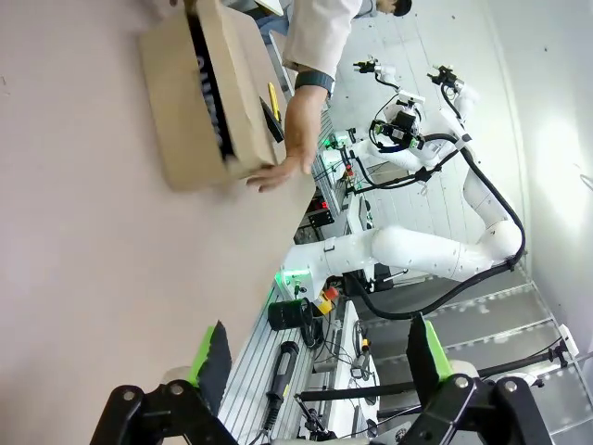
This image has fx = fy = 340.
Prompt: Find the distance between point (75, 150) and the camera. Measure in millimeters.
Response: Roughly 272 millimeters

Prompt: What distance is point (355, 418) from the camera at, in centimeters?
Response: Roughly 101.7 centimeters

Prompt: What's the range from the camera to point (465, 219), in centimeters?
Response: Roughly 353.7 centimeters

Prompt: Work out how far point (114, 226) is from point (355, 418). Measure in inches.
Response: Roughly 40.9 inches

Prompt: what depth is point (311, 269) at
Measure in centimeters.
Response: Roughly 97.8 centimeters

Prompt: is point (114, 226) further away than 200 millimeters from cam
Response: Yes

